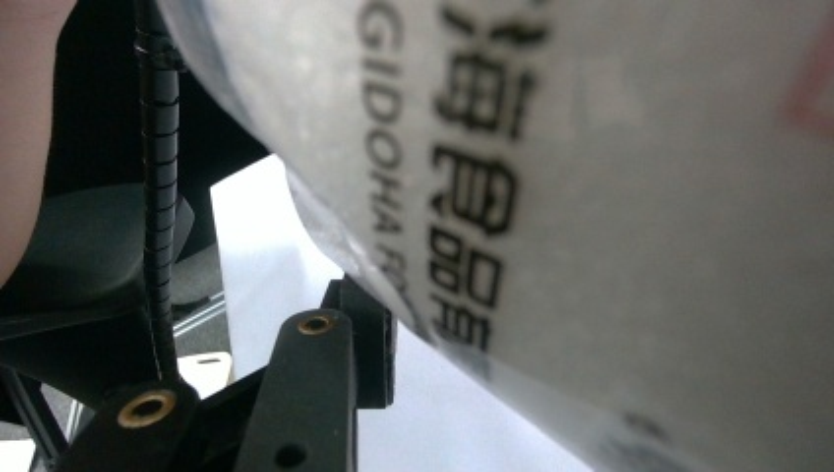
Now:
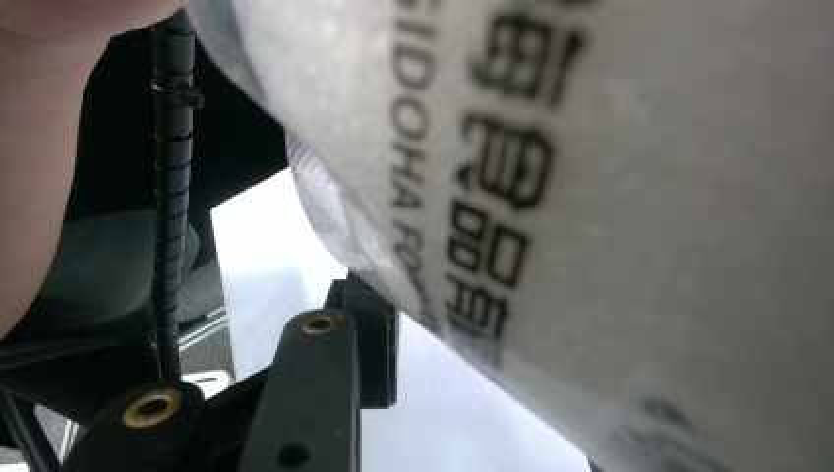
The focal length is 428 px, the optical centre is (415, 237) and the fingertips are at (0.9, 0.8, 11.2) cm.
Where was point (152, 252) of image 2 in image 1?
[142, 225]
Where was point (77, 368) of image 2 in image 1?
[70, 344]
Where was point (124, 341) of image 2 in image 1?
[115, 315]
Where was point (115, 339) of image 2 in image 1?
[105, 313]
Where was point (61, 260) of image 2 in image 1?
[49, 232]
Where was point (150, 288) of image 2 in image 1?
[141, 261]
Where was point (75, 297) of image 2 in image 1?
[63, 270]
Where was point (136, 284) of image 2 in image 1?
[127, 257]
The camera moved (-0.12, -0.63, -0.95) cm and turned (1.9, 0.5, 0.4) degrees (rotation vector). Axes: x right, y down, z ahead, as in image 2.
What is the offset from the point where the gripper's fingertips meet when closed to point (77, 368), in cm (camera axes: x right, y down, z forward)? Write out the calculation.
Match in image 1: (70, 344)
Lens distortion: small
Corrected for the turn = (70, 344) rotated by (-1.9, -0.5, -0.4) degrees = (61, 363)
Parallax in x = 61 - 77 = -16 px
Pixels from centre = 61 - 415 = -354 px
Depth = (focal length × move right - pixels from centre × move ahead) / parallax = (428 × (-0.12) - (-354) × (-0.95)) / (-16) = (-51.36 - 336.3) / (-16) = -387.66 / (-16) = 24.2 cm
Right of the camera ≈ -19.3 cm
Down from the camera ≈ 7.5 cm
Offset = (right, down, depth) - fingertips = (-19.3, 7.5, 24.2) - (0.9, 0.8, 11.2) = (-20.2, 6.7, 13.0) cm
Between the fingers? no
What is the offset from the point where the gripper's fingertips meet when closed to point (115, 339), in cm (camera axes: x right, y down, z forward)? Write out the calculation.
Match in image 1: (105, 313)
Lens distortion: small
Corrected for the turn = (105, 313) rotated by (-1.9, -0.5, -0.4) degrees = (98, 330)
Parallax in x = 98 - 115 = -17 px
Pixels from centre = 98 - 415 = -317 px
Depth = (focal length × move right - pixels from centre × move ahead) / parallax = (428 × (-0.12) - (-317) × (-0.95)) / (-17) = (-51.36 - 301.15) / (-17) = -352.51 / (-17) = 20.7 cm
Right of the camera ≈ -14.7 cm
Down from the camera ≈ 5.0 cm
Offset = (right, down, depth) - fingertips = (-14.7, 5.0, 20.7) - (0.9, 0.8, 11.2) = (-15.6, 4.2, 9.5) cm
Between the fingers? no
